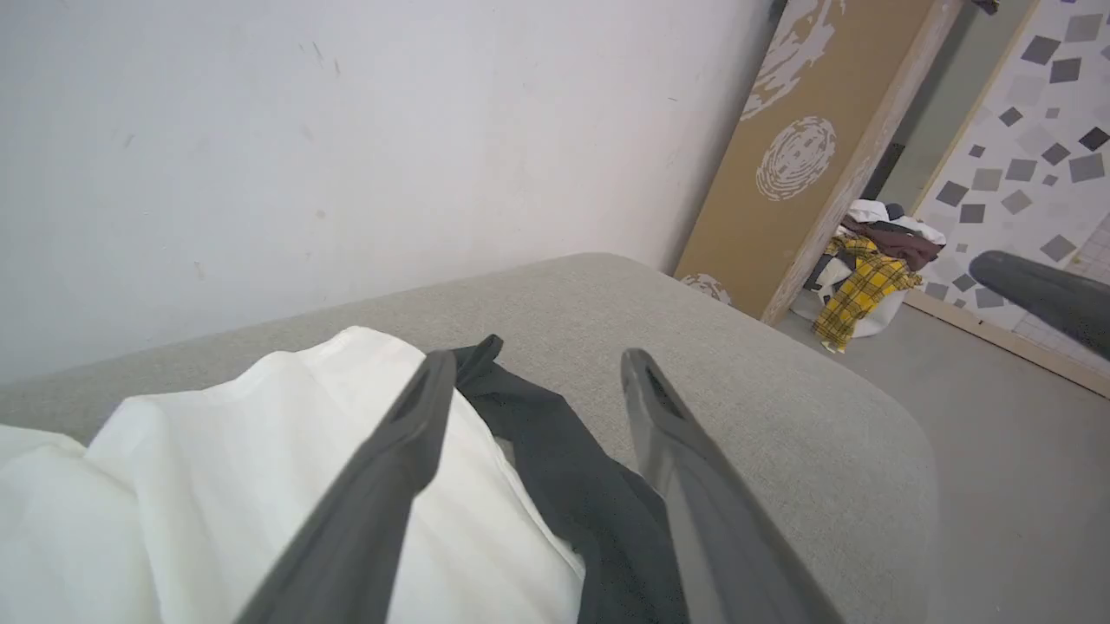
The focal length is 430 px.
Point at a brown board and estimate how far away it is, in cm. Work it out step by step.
Pixel: (806, 147)
Endpoints: (746, 101), (872, 168)
Span in the image = sqrt((872 - 746)^2 + (168 - 101)^2) = 143 px
Physical span: about 31.0 cm
Depth = focal length * physical span / span in the image = 430 * 31.0 / 143 = 93.2 cm
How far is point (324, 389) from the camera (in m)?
0.28
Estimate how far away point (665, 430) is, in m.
0.08
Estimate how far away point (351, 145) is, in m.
0.47
